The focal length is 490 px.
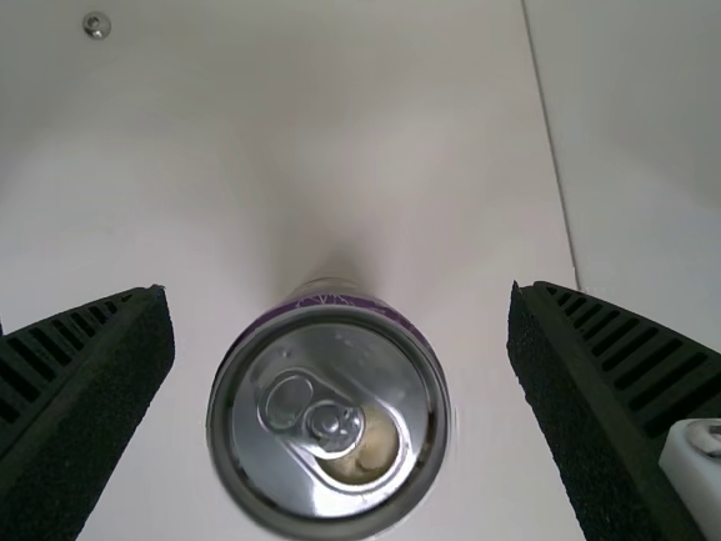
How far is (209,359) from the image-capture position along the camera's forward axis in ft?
0.815

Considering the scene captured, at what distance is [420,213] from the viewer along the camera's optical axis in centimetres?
25.2

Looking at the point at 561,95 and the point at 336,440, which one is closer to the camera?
the point at 336,440

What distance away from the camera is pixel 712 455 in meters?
0.059

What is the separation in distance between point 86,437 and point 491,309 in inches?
8.19

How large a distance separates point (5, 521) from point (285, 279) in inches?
7.46

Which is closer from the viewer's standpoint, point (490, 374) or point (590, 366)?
point (590, 366)

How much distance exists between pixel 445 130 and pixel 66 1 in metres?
0.198

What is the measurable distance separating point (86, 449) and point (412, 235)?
0.192m

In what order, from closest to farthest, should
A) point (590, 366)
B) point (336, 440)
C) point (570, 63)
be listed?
point (590, 366)
point (336, 440)
point (570, 63)

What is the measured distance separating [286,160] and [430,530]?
0.205m

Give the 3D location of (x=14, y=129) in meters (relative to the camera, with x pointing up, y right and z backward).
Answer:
(0.069, -0.169, -0.243)

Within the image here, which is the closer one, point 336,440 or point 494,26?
point 336,440

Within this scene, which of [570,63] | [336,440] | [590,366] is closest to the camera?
[590,366]

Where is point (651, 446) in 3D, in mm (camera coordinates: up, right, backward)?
(-24, 40, -65)

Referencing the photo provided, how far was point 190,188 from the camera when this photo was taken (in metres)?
0.247

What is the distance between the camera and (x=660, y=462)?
63 millimetres

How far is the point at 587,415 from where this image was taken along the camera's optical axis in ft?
0.243

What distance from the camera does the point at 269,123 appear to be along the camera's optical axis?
0.813ft

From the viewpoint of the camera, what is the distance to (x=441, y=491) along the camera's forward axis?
25.5cm

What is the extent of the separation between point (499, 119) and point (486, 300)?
0.095 metres

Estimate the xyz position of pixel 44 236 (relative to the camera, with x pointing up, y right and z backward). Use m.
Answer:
(0.017, -0.155, -0.244)

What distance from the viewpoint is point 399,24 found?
9.82 inches
